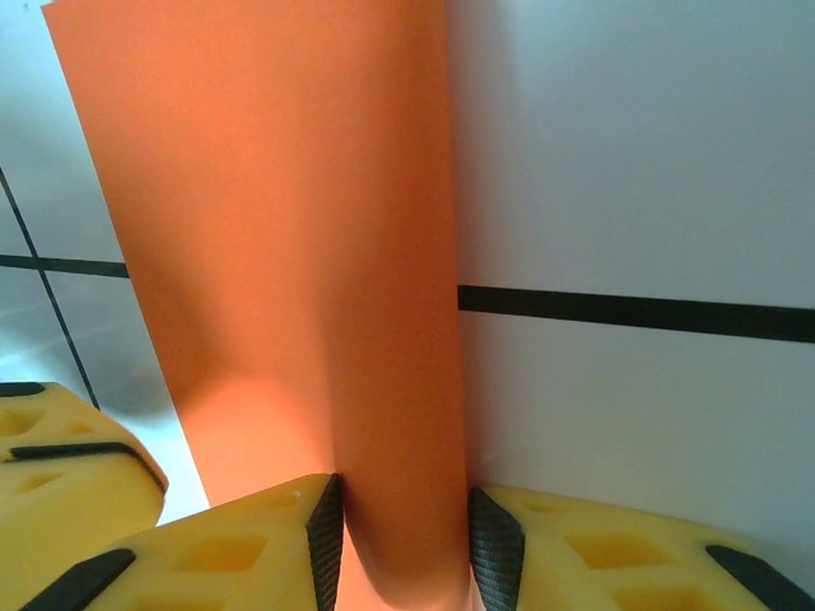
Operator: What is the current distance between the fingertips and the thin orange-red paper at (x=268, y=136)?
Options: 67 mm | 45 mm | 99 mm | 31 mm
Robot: 67 mm
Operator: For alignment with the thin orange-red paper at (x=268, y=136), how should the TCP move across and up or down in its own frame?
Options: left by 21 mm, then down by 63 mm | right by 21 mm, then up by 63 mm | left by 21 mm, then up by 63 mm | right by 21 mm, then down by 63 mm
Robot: left by 21 mm, then up by 63 mm
